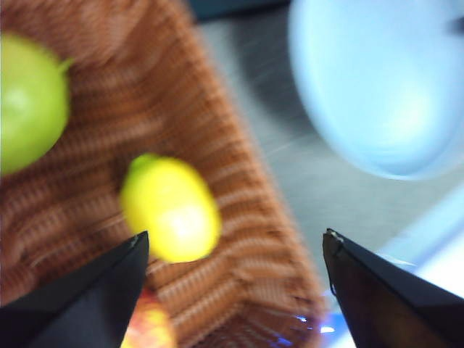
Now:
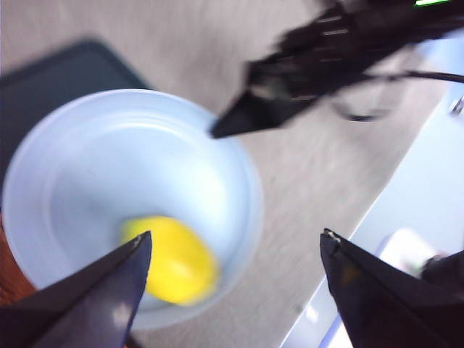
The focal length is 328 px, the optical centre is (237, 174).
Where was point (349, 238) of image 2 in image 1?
[462, 194]
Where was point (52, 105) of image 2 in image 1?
out of view
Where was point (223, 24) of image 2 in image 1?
out of view
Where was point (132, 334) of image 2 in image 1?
on the gripper
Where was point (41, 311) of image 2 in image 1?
on the gripper
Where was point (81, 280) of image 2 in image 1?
on the gripper
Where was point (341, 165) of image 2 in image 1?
out of view
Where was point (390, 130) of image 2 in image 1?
out of view
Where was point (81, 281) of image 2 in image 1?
on the gripper
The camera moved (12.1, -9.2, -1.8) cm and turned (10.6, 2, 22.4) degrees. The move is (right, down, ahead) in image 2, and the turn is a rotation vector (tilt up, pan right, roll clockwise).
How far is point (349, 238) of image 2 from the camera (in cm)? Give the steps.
In image 1: (462, 194)
Lens distortion: small
Corrected for the turn = (462, 194) rotated by (-10.6, -2, -22.4) degrees = (449, 169)
Parallax in x = 449 − 349 = 100 px
Pixels from centre = 449 − 237 = 212 px
Depth = (focal length × move right − pixels from centre × move ahead) ÷ parallax = (328 × 12.1 − 212 × (-1.8)) ÷ 100 = (3968.8 − (-381.6)) ÷ 100 = 4350.4 ÷ 100 = 43.5 cm
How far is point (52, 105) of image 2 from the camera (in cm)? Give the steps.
In image 1: out of view, so can't triangulate
Depth by eye ≈ 39.4 cm
